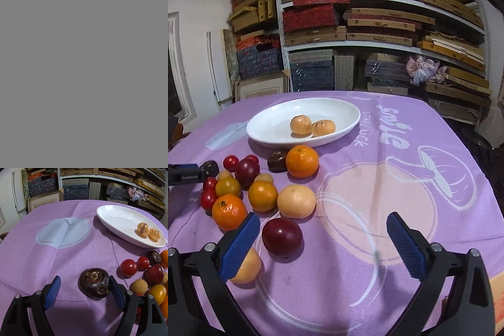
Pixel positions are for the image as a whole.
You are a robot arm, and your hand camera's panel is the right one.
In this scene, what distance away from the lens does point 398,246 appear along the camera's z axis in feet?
0.290

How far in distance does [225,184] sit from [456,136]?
1.701 feet

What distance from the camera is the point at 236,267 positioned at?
6.2 centimetres

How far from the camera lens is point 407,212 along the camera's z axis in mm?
179

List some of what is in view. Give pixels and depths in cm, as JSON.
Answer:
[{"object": "dark red plum", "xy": [282, 236], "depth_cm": 12.5}]

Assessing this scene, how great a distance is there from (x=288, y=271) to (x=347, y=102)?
37.7cm

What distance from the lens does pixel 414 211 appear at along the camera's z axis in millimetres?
178

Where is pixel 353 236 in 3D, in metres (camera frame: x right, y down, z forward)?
(0.019, 0.072, 0.154)

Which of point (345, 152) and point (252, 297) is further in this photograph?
point (345, 152)

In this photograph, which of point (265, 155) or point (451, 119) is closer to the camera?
point (265, 155)

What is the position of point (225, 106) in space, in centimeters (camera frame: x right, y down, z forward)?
(-113.0, -64.6, 125.9)

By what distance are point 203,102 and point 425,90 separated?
75.08 inches

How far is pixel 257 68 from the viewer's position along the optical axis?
4.064 feet

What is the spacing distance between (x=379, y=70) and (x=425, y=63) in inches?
16.22

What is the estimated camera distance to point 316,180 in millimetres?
222

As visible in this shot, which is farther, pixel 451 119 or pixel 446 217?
pixel 451 119

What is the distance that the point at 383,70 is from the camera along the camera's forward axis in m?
1.072

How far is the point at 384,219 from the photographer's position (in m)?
0.173
